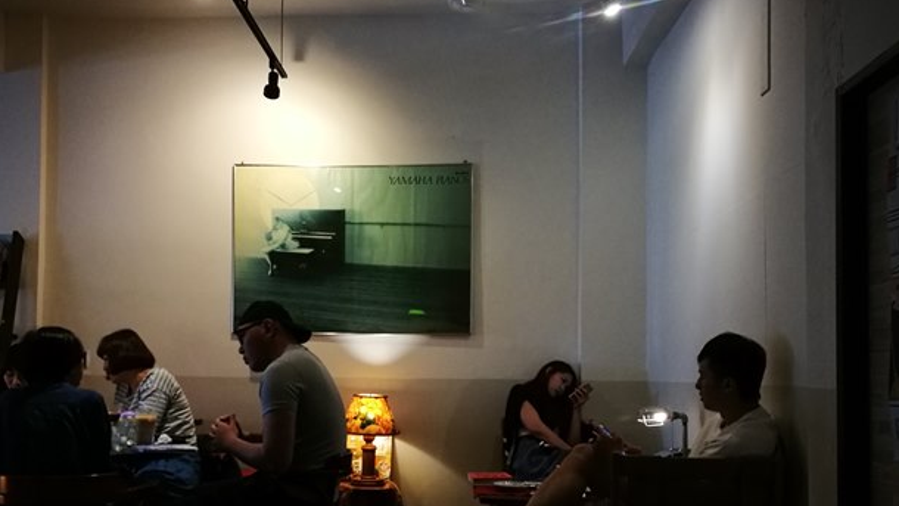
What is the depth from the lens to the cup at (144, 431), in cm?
317.0
